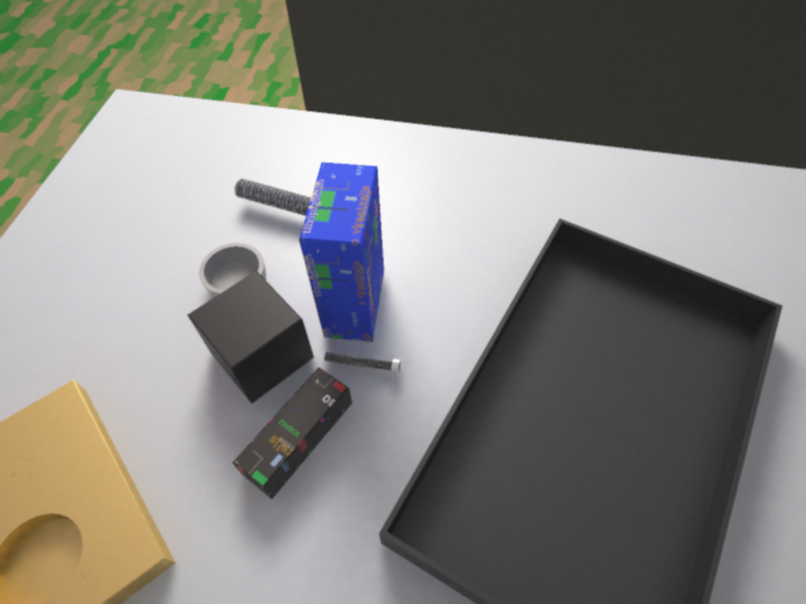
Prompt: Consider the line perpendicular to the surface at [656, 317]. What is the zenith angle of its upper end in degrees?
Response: 0

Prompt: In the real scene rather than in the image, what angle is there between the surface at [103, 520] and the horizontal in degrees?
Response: 0

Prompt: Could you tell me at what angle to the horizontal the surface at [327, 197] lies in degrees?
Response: 0

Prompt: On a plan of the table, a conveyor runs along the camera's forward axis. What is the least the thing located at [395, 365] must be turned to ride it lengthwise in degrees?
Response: 80

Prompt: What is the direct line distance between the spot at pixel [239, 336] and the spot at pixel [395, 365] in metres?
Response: 0.073

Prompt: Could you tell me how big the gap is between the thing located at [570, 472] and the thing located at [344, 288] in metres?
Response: 0.053

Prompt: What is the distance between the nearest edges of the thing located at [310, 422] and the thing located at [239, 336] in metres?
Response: 0.014

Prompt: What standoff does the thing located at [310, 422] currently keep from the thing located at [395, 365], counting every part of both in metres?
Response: 0.010

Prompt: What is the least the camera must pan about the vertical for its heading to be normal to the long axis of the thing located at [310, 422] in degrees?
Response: 54

